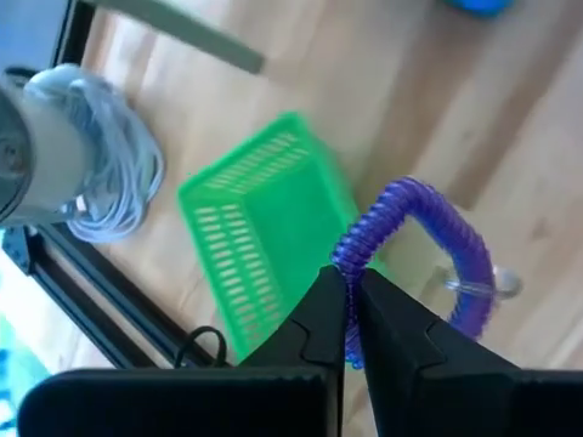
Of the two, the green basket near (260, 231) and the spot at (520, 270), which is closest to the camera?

The spot at (520, 270).

